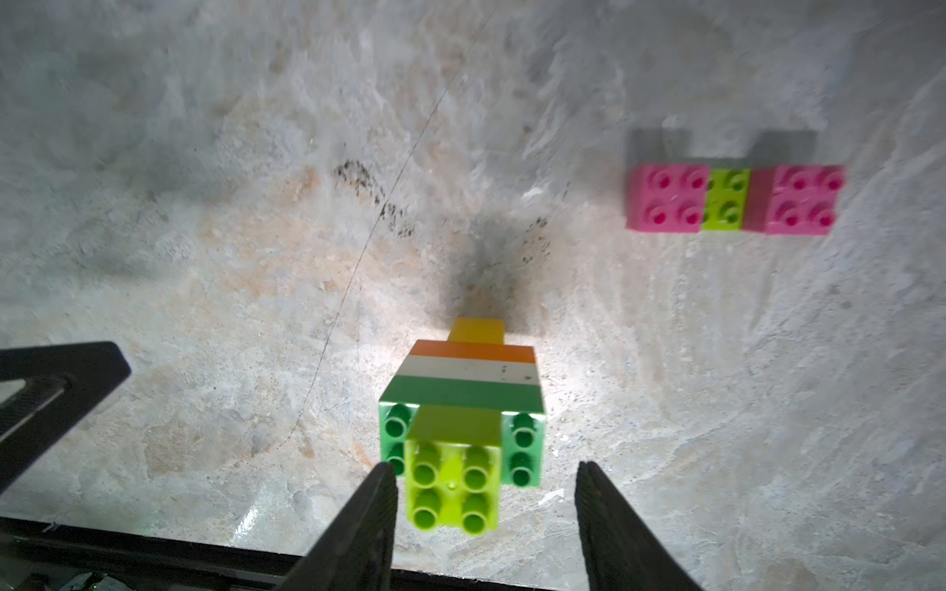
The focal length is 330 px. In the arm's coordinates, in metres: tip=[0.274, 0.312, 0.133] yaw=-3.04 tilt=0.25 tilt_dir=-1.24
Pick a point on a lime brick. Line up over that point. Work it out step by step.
Lime brick: at (454, 486)
Spot straight below the gripper: (485, 450)
Error right in the picture ≈ -0.010 m
Error up in the picture ≈ -0.013 m
Picture right, in the arm's axes = (cos(yaw), sin(yaw)) = (cos(-3.04), sin(-3.04)) = (-0.995, -0.101)
Picture up, in the arm's axes = (-sin(yaw), cos(yaw)) = (0.101, -0.995)
Move = error right × picture right + error up × picture up = -0.010 × (-0.995, -0.101) + (-0.013) × (0.101, -0.995) = (0.009, 0.014) m
Goal = tip + move = (0.274, 0.312) + (0.009, 0.014) = (0.283, 0.326) m
Distance to move = √(0.009² + 0.014²) = 0.017 m
Lined up to begin with (within 0.02 m)? 0.017 < 0.02, so yes
